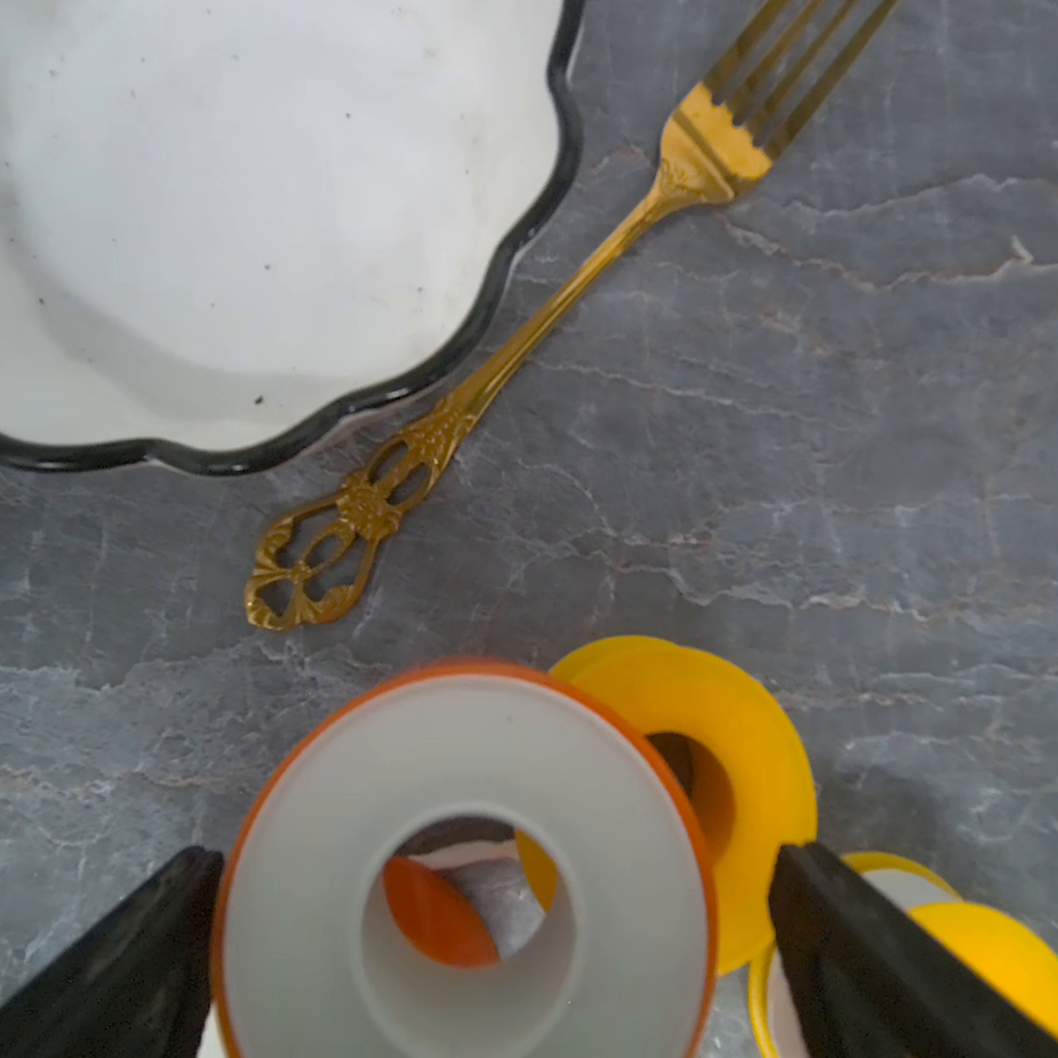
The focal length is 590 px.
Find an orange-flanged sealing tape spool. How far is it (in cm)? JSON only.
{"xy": [465, 740], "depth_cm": 8.7}
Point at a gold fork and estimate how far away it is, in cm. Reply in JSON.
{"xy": [729, 130], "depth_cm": 14.5}
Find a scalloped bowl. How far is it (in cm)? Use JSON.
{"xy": [171, 226], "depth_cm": 13.3}
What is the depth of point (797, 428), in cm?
14.4
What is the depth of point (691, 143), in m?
0.14
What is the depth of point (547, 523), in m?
0.14
